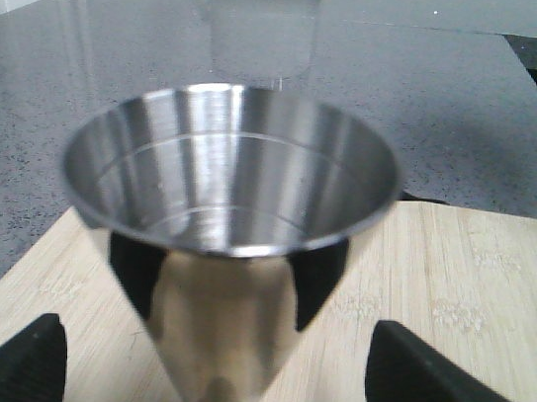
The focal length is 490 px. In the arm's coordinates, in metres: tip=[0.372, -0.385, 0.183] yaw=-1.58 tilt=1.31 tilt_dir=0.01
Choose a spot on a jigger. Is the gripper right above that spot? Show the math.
Jigger: at (227, 200)
Spot straight below the gripper: (219, 350)
Offset right in the image: about 0.002 m
Offset up in the image: about 0.000 m
Image right, in the arm's axes = (cos(yaw), sin(yaw)) = (cos(-1.58), sin(-1.58)) = (-0.009, -1.000)
Image up, in the arm's axes = (-sin(yaw), cos(yaw)) = (1.000, -0.009)
Move = offset right * image right + offset up * image up = 0.002 * (-0.009, -1.000) + 0.000 * (1.000, -0.009) = (0.000, -0.002) m
Goal = tip + move = (0.372, -0.385) + (0.000, -0.002) = (0.372, -0.387) m
Length of the move = sqrt(0.000^2 + (-0.002)^2) = 0.002 m
Lined up (within 0.02 m)? 0.002 < 0.02, so yes
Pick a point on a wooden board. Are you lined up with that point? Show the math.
Wooden board: at (445, 271)
Spot straight below the gripper: (219, 350)
Offset right in the image: about 0.100 m
Offset up in the image: about 0.090 m
Image right, in the arm's axes = (cos(yaw), sin(yaw)) = (cos(-1.58), sin(-1.58)) = (-0.009, -1.000)
Image up, in the arm's axes = (-sin(yaw), cos(yaw)) = (1.000, -0.009)
Move = offset right * image right + offset up * image up = 0.100 * (-0.009, -1.000) + 0.090 * (1.000, -0.009) = (0.089, -0.101) m
Goal = tip + move = (0.372, -0.385) + (0.089, -0.101) = (0.461, -0.486) m
Length of the move = sqrt(0.089^2 + (-0.101)^2) = 0.135 m
Lined up (within 0.02 m)? 0.135 >= 0.02, so no
